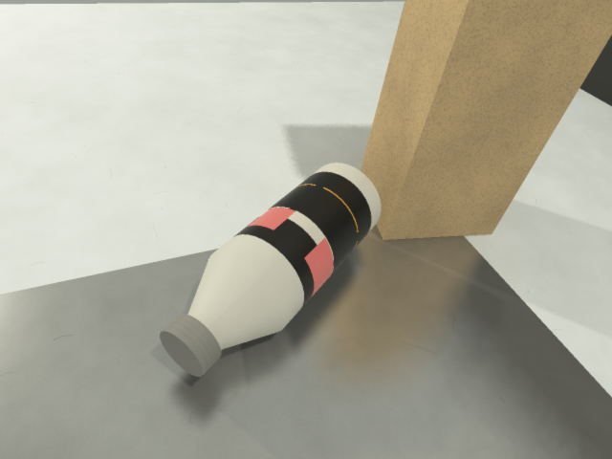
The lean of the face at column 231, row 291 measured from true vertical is 62 deg.
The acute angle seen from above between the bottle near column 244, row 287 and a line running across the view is 56 deg.
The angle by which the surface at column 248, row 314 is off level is 56 deg.
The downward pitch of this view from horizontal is 43 deg.
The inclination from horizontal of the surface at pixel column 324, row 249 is 52 deg.
